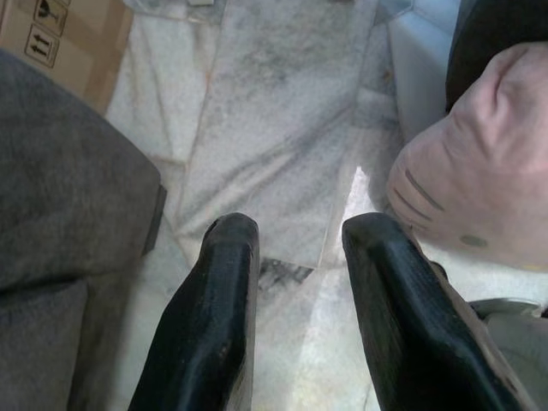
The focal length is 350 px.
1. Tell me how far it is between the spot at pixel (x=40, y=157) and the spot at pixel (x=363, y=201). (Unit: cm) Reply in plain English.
The spot at pixel (x=40, y=157) and the spot at pixel (x=363, y=201) are 47.8 cm apart.
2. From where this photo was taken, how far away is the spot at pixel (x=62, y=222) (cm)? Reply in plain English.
The range from the camera to the spot at pixel (x=62, y=222) is 38.3 cm.
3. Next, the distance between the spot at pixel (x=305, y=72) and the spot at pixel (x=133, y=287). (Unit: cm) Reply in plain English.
The estimated distance from the spot at pixel (x=133, y=287) to the spot at pixel (x=305, y=72) is 51.5 cm.
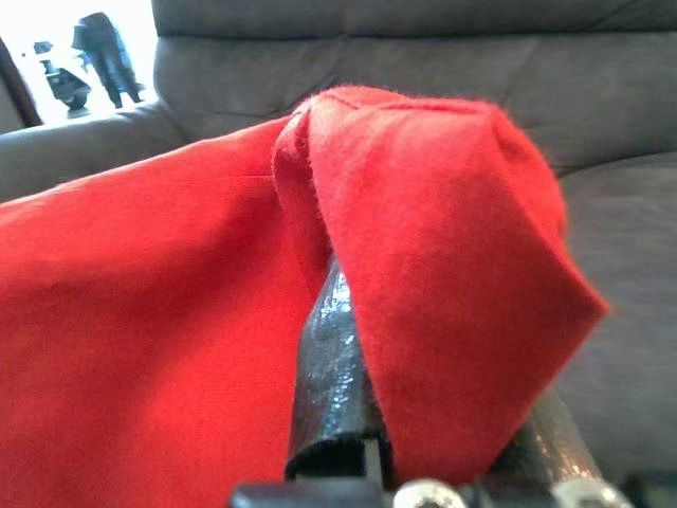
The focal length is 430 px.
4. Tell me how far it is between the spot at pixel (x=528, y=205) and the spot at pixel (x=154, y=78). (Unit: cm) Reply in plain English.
The spot at pixel (x=528, y=205) and the spot at pixel (x=154, y=78) are 144.7 cm apart.
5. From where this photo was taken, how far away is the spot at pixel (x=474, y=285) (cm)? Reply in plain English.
The range from the camera to the spot at pixel (x=474, y=285) is 6.5 cm.
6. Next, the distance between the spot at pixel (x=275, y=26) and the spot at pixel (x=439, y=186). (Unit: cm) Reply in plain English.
The estimated distance from the spot at pixel (x=439, y=186) to the spot at pixel (x=275, y=26) is 110.9 cm.
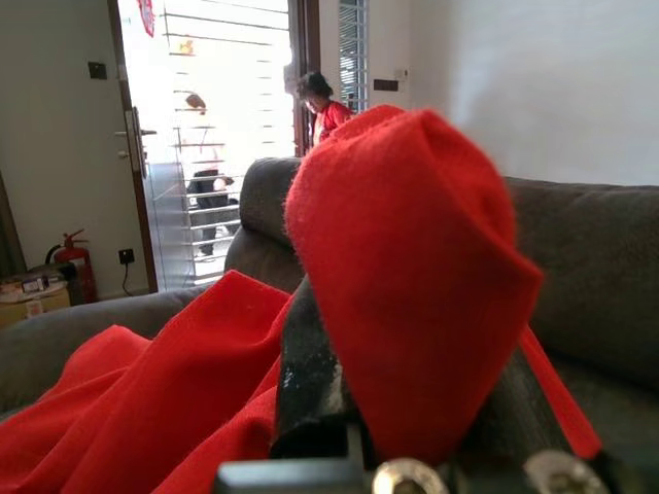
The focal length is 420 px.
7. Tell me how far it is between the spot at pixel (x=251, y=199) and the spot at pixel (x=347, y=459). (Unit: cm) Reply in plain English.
The spot at pixel (x=251, y=199) and the spot at pixel (x=347, y=459) are 112.1 cm apart.
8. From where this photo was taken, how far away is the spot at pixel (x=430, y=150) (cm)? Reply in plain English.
The range from the camera to the spot at pixel (x=430, y=150) is 7.1 cm.
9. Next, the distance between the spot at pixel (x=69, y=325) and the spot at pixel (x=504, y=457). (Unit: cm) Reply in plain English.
The estimated distance from the spot at pixel (x=504, y=457) to the spot at pixel (x=69, y=325) is 111.0 cm.
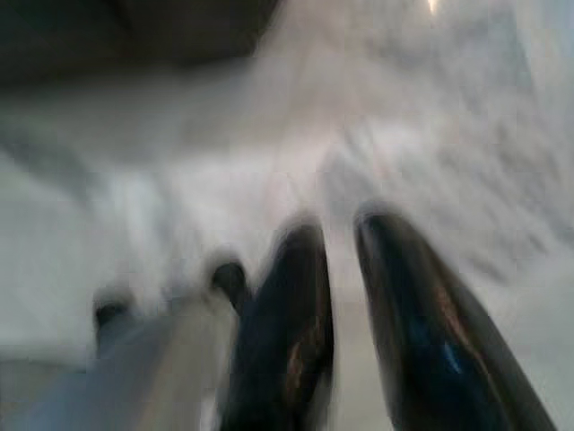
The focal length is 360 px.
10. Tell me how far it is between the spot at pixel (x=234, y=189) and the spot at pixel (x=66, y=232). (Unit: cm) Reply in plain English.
The spot at pixel (x=234, y=189) and the spot at pixel (x=66, y=232) are 28.3 cm apart.
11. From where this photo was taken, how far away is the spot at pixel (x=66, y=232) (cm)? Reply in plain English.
The range from the camera to the spot at pixel (x=66, y=232) is 59.1 cm.
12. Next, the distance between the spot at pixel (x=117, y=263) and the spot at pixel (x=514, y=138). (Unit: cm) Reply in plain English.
The estimated distance from the spot at pixel (x=514, y=138) to the spot at pixel (x=117, y=263) is 70.9 cm.
